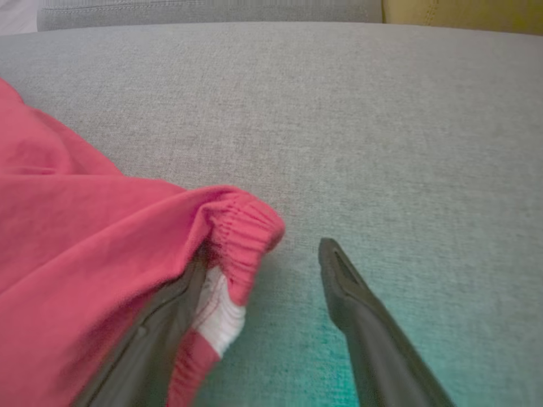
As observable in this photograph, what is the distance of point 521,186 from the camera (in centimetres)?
14.3

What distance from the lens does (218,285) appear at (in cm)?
9.4

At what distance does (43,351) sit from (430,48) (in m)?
0.294

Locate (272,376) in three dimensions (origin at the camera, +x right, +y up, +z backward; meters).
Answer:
(0.000, -0.063, -0.096)

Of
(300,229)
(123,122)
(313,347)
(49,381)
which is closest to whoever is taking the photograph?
(49,381)

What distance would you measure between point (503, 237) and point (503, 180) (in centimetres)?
3.6

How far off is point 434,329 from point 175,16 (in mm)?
484

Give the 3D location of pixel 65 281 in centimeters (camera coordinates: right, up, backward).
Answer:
(-6.4, -2.4, -8.1)

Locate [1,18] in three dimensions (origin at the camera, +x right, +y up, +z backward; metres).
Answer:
(-1.274, 0.882, -1.253)

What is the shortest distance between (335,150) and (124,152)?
0.386ft

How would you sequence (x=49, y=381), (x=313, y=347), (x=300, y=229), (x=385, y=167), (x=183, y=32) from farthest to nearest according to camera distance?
(x=183, y=32)
(x=385, y=167)
(x=300, y=229)
(x=313, y=347)
(x=49, y=381)

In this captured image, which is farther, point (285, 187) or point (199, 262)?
point (285, 187)

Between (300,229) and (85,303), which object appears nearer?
(85,303)

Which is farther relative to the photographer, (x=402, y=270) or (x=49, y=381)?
(x=402, y=270)

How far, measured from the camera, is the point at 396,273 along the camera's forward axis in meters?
0.117

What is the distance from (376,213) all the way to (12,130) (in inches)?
6.93

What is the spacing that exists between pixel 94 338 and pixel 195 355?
0.103 ft

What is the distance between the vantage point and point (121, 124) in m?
0.170

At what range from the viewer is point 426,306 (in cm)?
10.9

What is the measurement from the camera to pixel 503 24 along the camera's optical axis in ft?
1.123

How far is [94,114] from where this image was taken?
17.7cm

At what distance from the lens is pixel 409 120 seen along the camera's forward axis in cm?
16.9

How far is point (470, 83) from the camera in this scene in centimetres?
19.6
